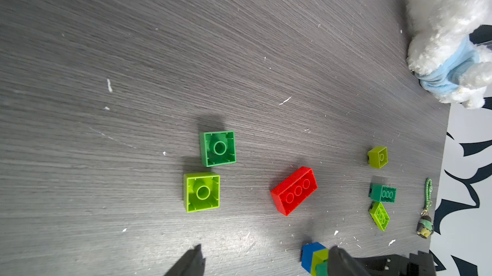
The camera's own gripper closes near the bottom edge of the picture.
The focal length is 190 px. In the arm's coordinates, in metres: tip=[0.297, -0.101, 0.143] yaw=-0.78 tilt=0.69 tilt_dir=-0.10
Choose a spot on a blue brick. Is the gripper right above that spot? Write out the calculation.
Blue brick: at (310, 248)
Where the gripper would land: (202, 203)
Gap right in the image ≈ 0.161 m
Gap up in the image ≈ -0.095 m
Image right, in the arm's axes = (cos(yaw), sin(yaw)) = (cos(-0.78), sin(-0.78)) = (0.711, -0.703)
Image up, in the arm's axes = (-sin(yaw), cos(yaw)) = (0.703, 0.711)
Move = gap right * image right + gap up * image up = 0.161 * (0.711, -0.703) + (-0.095) * (0.703, 0.711) = (0.048, -0.181) m
Target = tip + move = (0.297, -0.101) + (0.048, -0.181) = (0.345, -0.282) m
Length of the move = sqrt(0.048^2 + (-0.181)^2) = 0.187 m
Lined up (within 0.02 m)? 0.187 >= 0.02, so no
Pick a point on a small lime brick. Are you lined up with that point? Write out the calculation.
Small lime brick: at (377, 155)
Where the gripper would land: (202, 203)
Gap right in the image ≈ 0.326 m
Gap up in the image ≈ 0.033 m
Image right, in the arm's axes = (cos(yaw), sin(yaw)) = (cos(-0.78), sin(-0.78)) = (0.711, -0.703)
Image up, in the arm's axes = (-sin(yaw), cos(yaw)) = (0.703, 0.711)
Move = gap right * image right + gap up * image up = 0.326 * (0.711, -0.703) + 0.033 * (0.703, 0.711) = (0.255, -0.206) m
Target = tip + move = (0.297, -0.101) + (0.255, -0.206) = (0.552, -0.307) m
Length of the move = sqrt(0.255^2 + (-0.206)^2) = 0.328 m
Lined up (within 0.02 m)? 0.328 >= 0.02, so no
